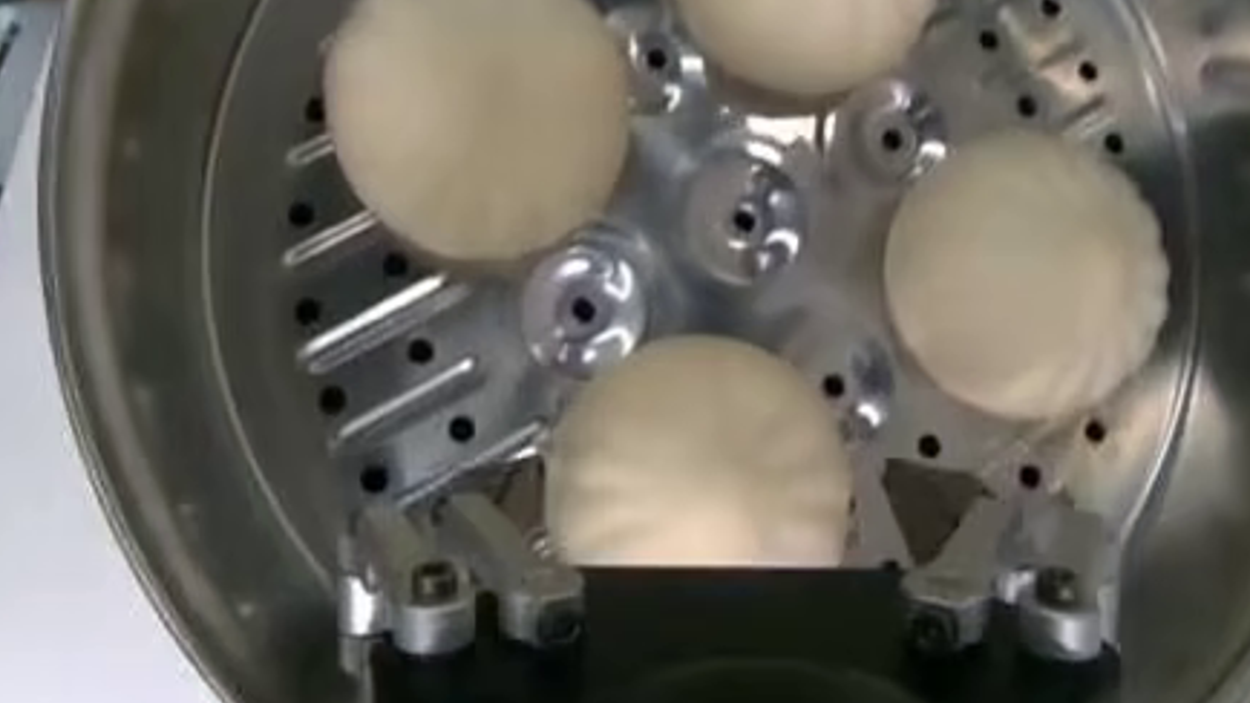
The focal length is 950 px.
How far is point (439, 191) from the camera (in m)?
0.22
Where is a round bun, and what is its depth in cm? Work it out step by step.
Position in the image: (476, 73)
Edges: (326, 105), (623, 105)
Size in the image = 623 − 326 = 297 px
Actual size ≈ 7.1 cm
Depth = focal length × actual size / size in the image = 950 × 7.1 / 297 = 22.7 cm
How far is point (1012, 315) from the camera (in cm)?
22.9
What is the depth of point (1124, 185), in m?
0.24
